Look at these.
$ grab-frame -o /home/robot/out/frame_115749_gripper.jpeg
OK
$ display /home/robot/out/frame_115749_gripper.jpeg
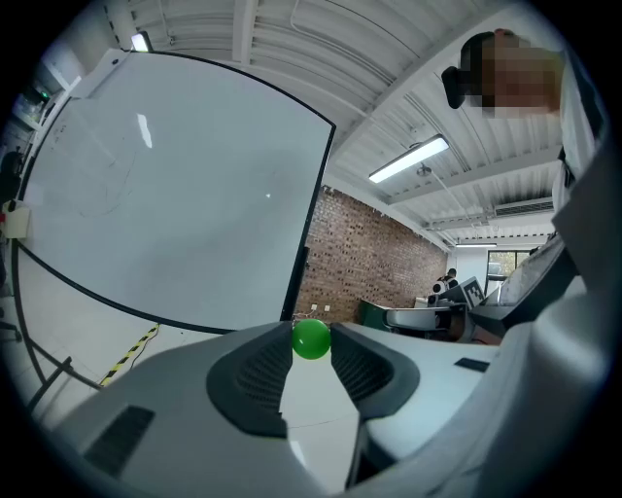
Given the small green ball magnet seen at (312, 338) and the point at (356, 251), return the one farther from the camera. point at (356, 251)
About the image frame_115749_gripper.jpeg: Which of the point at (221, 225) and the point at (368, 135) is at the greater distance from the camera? point at (368, 135)
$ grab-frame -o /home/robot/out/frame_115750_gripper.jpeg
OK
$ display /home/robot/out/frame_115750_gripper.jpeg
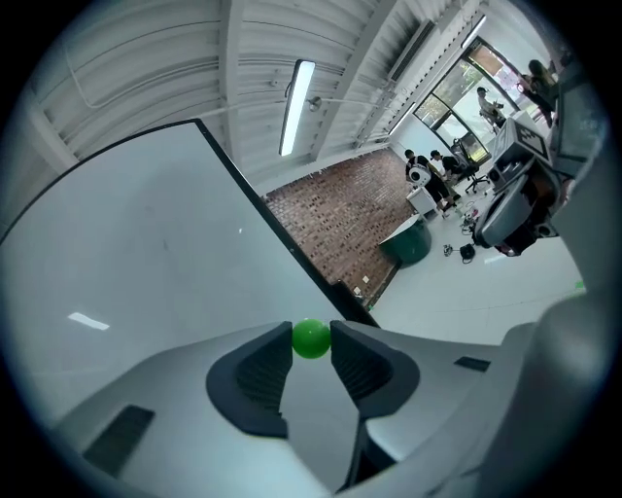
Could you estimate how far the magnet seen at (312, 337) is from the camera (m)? 0.10
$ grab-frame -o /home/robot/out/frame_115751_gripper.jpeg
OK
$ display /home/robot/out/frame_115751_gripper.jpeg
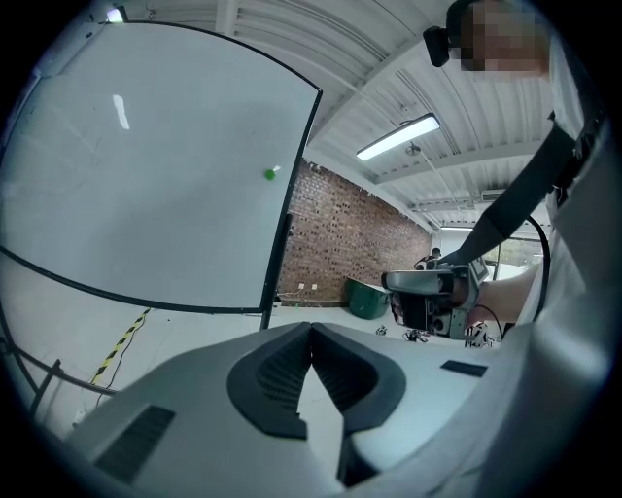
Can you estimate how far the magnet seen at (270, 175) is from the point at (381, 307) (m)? 3.49
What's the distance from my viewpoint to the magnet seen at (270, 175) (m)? 0.46
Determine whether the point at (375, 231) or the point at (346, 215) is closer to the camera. point at (346, 215)
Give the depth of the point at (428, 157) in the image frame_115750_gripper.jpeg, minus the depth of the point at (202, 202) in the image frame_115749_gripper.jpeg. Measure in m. 4.06
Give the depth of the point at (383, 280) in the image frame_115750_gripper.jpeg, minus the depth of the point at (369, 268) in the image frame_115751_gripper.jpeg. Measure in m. -0.99
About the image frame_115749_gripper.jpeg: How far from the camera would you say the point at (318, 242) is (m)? 2.84
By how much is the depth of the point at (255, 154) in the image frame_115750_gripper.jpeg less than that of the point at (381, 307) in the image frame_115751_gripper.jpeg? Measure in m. 0.78
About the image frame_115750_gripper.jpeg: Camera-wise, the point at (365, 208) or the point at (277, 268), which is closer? point at (277, 268)
